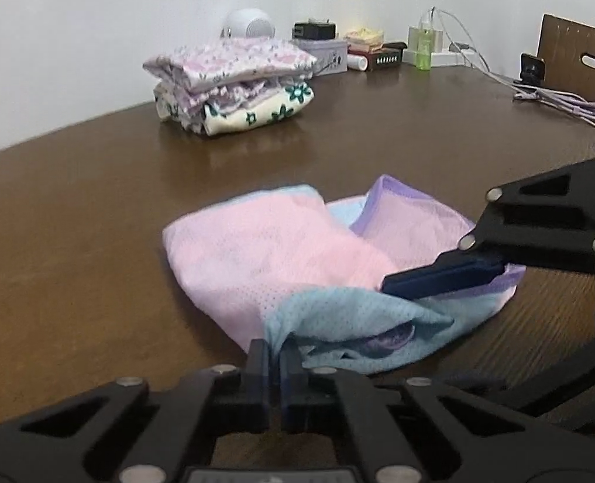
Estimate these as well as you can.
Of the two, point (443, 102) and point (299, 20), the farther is point (299, 20).
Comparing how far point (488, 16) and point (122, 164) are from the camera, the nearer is point (122, 164).
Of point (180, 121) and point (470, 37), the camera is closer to point (180, 121).
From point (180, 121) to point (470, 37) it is 1.087 meters.
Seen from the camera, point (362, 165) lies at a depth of 0.414 meters.
